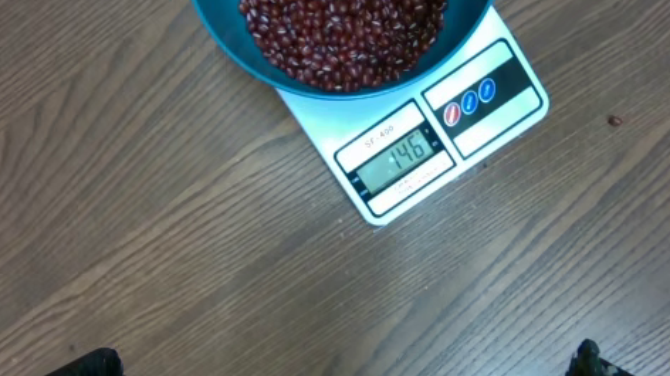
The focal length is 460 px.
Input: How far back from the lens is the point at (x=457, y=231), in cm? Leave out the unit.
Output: 33.5
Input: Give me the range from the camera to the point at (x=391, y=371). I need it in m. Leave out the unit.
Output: 0.338
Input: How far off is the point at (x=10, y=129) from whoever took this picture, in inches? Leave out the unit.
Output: 14.2
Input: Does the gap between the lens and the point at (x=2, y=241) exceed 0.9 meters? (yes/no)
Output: no
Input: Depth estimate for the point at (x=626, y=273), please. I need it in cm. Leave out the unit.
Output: 32.6
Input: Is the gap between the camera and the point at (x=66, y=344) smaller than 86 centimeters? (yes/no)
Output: yes
